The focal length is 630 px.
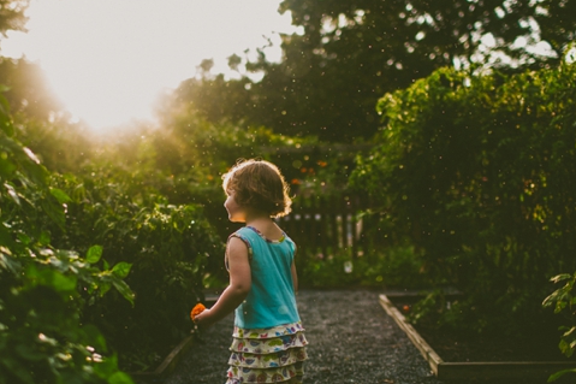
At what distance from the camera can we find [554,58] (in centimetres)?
2430

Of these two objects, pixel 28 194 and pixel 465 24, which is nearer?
pixel 28 194

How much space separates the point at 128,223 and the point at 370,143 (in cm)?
1194

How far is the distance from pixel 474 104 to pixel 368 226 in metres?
1.69

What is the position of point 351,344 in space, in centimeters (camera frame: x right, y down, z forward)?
(58, 139, 579)

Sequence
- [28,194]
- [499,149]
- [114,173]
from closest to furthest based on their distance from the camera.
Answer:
[28,194] < [499,149] < [114,173]

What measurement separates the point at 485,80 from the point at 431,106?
21.3 inches

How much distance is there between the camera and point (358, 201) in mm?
11842

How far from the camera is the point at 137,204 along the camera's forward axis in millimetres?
5420

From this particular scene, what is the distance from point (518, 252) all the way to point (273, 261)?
3016mm

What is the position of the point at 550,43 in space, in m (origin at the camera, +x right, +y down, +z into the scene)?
(10.02, -5.67, 25.29)

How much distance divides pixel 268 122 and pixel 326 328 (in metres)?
20.1

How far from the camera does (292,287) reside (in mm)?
3290

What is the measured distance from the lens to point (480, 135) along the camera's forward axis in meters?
5.45

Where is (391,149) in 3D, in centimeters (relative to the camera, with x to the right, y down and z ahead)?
(96, -39, 605)

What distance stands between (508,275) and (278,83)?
2170 centimetres

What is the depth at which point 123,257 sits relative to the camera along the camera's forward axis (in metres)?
4.72

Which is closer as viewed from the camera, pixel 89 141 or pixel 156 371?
pixel 156 371

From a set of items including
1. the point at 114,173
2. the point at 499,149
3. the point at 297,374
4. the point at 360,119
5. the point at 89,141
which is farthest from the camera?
the point at 360,119

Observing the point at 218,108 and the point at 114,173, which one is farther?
the point at 218,108

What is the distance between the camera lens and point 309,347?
5.67 m

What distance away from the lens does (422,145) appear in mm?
5757

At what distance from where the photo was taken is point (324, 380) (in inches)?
180
